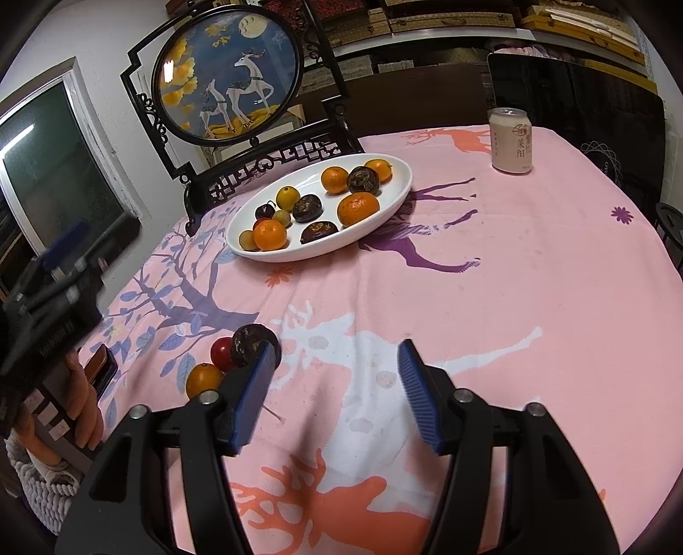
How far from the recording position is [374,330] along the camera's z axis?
194mm

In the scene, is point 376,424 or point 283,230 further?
point 283,230

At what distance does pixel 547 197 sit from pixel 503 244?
0.122m

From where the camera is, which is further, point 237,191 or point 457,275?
point 237,191

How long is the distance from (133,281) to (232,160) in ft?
1.065

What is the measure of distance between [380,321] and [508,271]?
0.386ft

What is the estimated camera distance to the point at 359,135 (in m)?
1.071

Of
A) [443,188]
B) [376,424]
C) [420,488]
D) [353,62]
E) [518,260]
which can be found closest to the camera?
[420,488]

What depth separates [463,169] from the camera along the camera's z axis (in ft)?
1.076

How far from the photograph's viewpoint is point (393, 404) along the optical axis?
150 millimetres

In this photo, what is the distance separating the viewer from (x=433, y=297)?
199mm

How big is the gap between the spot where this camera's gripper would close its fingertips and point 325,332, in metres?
0.079

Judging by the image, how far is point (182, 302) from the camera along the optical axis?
300 millimetres

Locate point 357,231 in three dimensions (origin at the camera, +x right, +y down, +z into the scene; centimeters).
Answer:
(1.7, -4.4, 23.8)

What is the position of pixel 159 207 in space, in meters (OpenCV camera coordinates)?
(-0.959, -0.384, 1.138)

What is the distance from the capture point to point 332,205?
1.135 ft

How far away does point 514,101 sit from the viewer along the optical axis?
2.145 ft

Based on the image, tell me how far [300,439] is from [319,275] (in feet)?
0.504

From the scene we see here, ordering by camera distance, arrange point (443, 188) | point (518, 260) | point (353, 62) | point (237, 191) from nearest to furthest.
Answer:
point (518, 260) < point (443, 188) < point (237, 191) < point (353, 62)

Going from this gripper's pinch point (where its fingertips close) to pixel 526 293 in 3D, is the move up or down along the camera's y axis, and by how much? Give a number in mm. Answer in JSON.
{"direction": "up", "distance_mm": 25}

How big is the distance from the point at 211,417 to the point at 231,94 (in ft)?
1.716

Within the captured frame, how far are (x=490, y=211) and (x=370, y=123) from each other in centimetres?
98.9

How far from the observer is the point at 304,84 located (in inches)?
39.36

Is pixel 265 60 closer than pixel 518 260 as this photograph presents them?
No

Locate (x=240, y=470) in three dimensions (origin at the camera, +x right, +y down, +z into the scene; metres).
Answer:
(-0.069, 0.135, 0.139)

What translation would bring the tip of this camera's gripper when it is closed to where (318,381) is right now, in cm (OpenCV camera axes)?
(-1.5, 3.7, 5.0)

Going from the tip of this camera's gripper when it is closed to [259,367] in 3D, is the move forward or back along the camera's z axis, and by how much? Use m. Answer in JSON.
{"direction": "back", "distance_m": 0.031}
